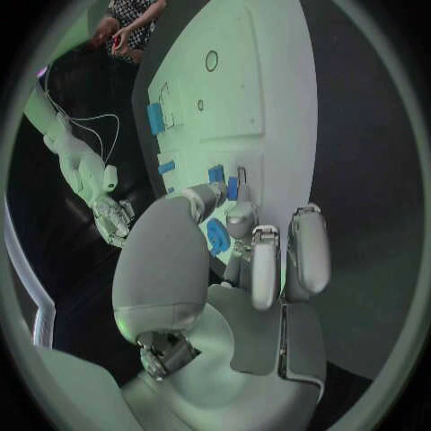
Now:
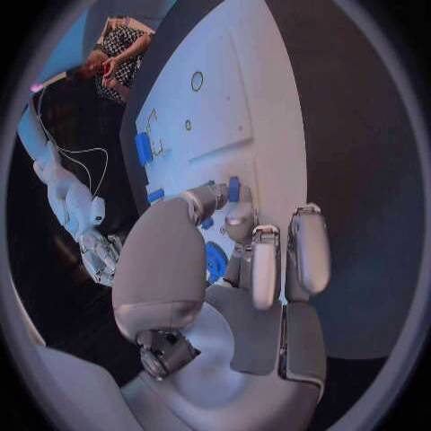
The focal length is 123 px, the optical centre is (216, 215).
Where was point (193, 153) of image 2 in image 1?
[204, 134]
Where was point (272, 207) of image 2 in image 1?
[275, 204]
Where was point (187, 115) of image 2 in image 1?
[200, 95]
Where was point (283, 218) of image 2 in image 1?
[285, 215]
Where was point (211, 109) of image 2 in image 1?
[224, 95]
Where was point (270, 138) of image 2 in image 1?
[281, 137]
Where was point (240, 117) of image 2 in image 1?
[253, 109]
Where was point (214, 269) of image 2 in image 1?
[216, 244]
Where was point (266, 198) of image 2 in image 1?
[270, 194]
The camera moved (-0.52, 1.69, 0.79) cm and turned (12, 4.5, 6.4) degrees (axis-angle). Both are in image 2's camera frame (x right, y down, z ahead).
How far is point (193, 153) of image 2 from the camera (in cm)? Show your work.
Match in image 1: (204, 134)
Lens distortion: too large to triangulate
Estimated depth ≈ 16.4 cm
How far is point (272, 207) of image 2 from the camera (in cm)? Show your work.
Match in image 1: (275, 204)
Lens distortion: small
Without the rotation = (275, 204) rotated by (-12, -4.5, -6.4) degrees = (263, 224)
Shift in y = 224 - 207 = 17 px
Pixels from centre = 224 - 215 = 9 px
Depth = (focal length · move down - pixels from centre · move ahead) / shift = (123 · 1.69 - 9 · 0.79) / 17 = (207.87 - 7.11) / 17 = 200.76 / 17 = 11.8 cm
